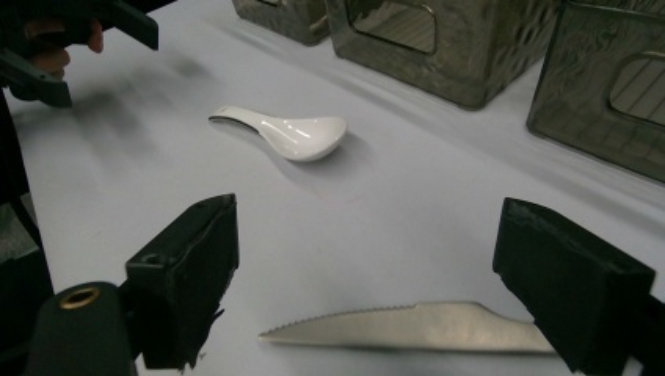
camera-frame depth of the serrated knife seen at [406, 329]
About 5.7 inches
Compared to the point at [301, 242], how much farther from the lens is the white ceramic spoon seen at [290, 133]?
About 1.8 inches
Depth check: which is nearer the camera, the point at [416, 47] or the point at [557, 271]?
The point at [557, 271]
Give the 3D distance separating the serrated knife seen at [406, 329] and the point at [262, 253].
About 3.4 inches
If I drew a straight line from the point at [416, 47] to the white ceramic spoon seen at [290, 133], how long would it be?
About 4.1 inches
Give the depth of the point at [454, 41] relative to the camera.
About 8.0 inches
